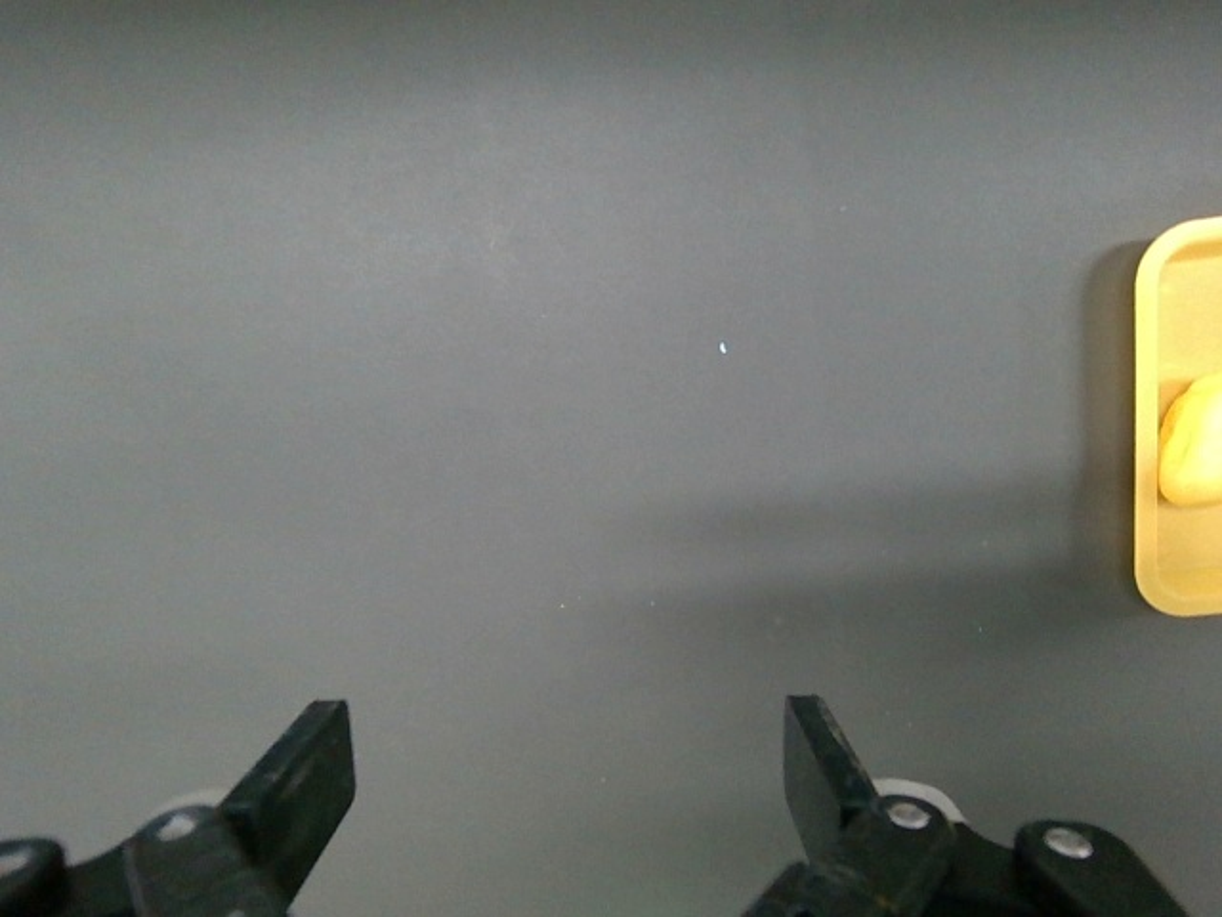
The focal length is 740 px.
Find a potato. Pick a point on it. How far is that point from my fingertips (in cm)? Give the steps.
Where the fingertips would meet: pixel (570, 746), depth ≈ 16.4 cm
Potato: pixel (1194, 440), depth ≈ 47.4 cm
Forward = object depth - fingertip depth = 47.4 - 16.4 = 31.0 cm
Right of the fingertips ≈ 38.4 cm
Down from the fingertips ≈ -7.9 cm
Distance = √(forward² + right² + down²) = √(31.0² + 38.4² + (-7.9)²) = 50.0 cm
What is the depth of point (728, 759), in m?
0.557
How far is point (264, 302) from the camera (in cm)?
51.4
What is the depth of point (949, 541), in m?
0.524
